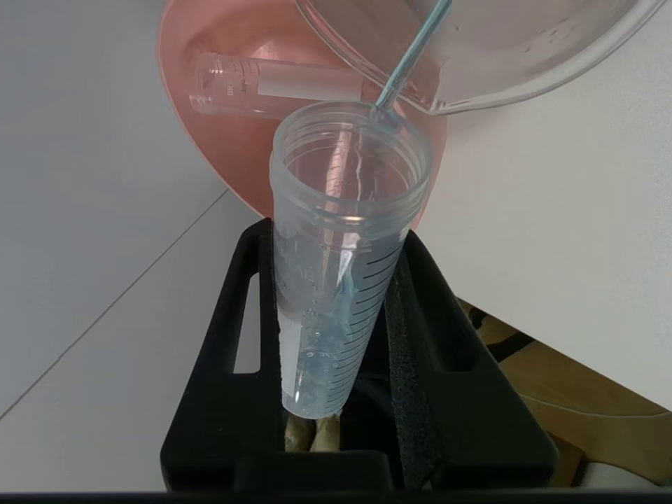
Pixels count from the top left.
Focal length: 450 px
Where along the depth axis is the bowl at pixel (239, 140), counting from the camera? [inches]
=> about 10.7 in
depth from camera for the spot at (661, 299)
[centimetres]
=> about 25.7 cm
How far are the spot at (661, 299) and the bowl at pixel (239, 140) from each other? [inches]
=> about 9.8 in
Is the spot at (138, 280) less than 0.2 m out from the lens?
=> no
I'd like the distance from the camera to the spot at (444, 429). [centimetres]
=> about 7.0 cm
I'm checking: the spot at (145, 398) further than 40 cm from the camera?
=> yes
